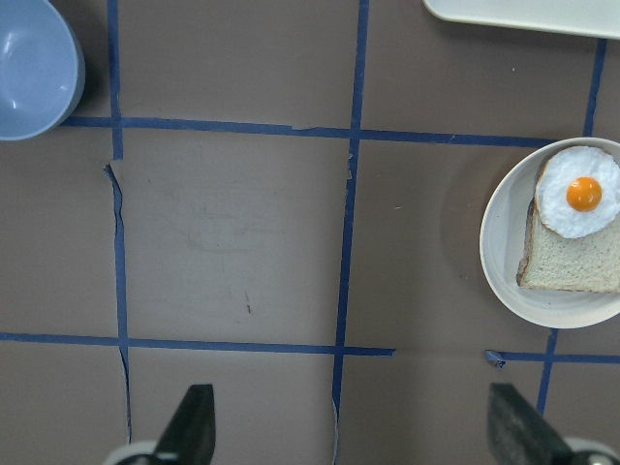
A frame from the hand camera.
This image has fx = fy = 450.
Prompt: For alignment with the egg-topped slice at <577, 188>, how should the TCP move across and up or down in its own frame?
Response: 250 millimetres right and 72 millimetres up

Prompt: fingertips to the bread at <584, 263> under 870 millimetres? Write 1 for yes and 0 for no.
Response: 1

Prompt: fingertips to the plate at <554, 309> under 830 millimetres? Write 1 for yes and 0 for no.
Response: 1

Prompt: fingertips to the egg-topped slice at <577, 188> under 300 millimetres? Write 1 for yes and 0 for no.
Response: 0

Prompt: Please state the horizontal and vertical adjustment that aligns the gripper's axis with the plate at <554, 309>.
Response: 255 millimetres right and 61 millimetres down

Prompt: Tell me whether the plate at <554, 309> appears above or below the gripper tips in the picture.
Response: above

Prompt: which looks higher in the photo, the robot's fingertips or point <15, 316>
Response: point <15, 316>

